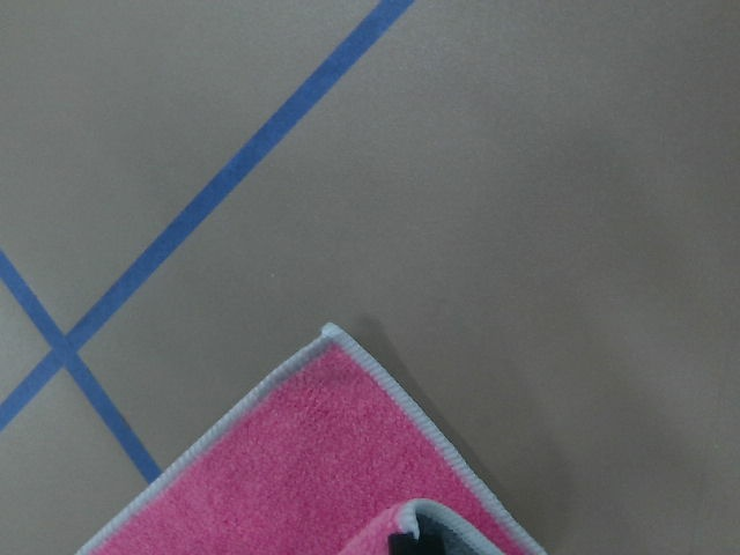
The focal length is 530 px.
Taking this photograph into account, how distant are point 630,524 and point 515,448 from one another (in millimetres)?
49

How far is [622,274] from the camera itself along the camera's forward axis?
19.3 centimetres

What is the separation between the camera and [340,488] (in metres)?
0.22

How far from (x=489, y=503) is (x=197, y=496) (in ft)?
0.42

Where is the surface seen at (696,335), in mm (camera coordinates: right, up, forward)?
(115, -21, 188)

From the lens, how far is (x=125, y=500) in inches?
9.96

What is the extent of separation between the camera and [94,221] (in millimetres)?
251

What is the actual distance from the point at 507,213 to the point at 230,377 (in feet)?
0.45

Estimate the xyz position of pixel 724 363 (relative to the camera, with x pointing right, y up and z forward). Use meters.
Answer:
(0.124, -0.031, 0.186)

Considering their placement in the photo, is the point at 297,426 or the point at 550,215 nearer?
the point at 550,215

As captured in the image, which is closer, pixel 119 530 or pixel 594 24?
pixel 594 24

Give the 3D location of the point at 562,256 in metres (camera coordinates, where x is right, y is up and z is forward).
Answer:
(0.071, 0.007, 0.198)

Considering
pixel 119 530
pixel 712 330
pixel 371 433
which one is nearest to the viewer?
pixel 712 330

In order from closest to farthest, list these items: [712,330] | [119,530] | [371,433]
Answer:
[712,330] < [371,433] < [119,530]

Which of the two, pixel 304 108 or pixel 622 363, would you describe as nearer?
pixel 622 363

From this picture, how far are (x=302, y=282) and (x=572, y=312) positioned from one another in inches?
4.25

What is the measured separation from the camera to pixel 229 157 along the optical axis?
9.12 inches

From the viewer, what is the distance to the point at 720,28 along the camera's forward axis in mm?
182

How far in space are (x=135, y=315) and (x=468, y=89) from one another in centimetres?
17.7

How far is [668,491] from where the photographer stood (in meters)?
0.19

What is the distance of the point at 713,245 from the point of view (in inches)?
7.30

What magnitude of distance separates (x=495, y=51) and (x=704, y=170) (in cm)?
8.6

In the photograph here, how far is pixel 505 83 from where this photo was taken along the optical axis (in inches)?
7.91
